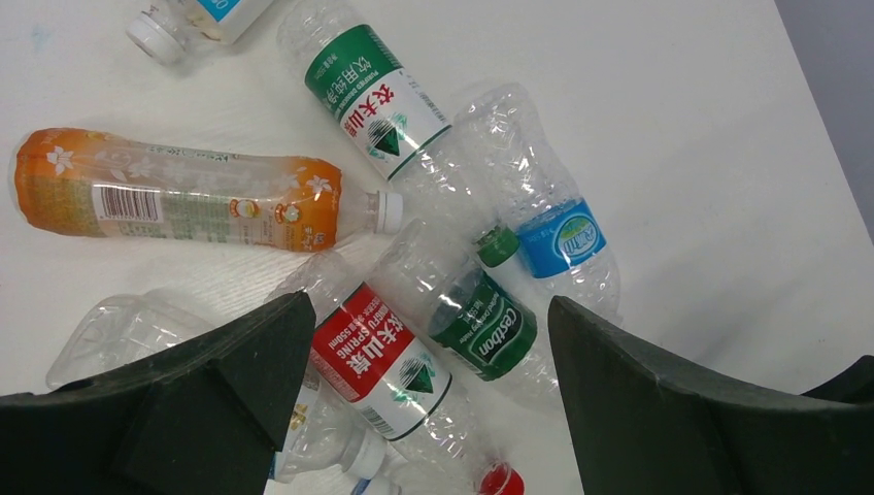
1. If the camera image is displayed rotated a half-turn, which side, left or right, would the orange bottle at (186, 191) be on relative to the red-labelled bottle at (376, 361)?
A: right
B: left
A
2. Would a gripper nudging the orange bottle at (186, 191) straight to the image's closest side edge push it right or left?
A: right
B: left
B
3. Of the two ends of the x-interval covering the blue-labelled bottle at (557, 235) and the red-labelled bottle at (376, 361), which, left or right, is set by the blue-labelled bottle at (557, 235)?
A: left
B: right
B
4. If you rotated this photo by 180 degrees, would the orange bottle at (186, 191) be the lower of the two, compared with the dark green-labelled bottle at (482, 328)?
A: yes
B: no
A
